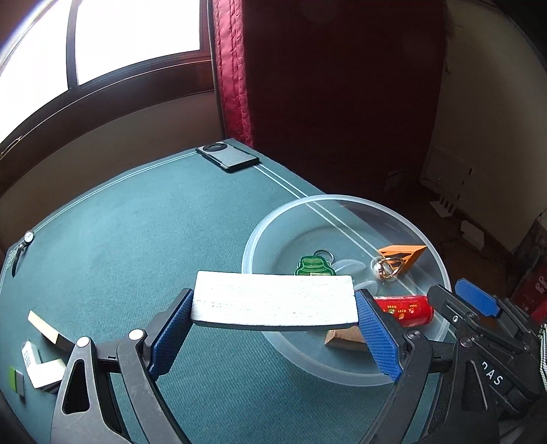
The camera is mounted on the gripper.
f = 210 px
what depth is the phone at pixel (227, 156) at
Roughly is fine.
407mm.
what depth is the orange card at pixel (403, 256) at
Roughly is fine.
200mm.
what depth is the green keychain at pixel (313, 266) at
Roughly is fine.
199mm.
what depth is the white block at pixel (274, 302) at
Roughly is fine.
103mm.
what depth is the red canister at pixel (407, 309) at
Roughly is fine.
151mm.
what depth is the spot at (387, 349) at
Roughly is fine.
66mm.
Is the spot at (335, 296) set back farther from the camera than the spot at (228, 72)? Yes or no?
No.
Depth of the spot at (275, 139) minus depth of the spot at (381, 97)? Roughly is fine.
-148mm.
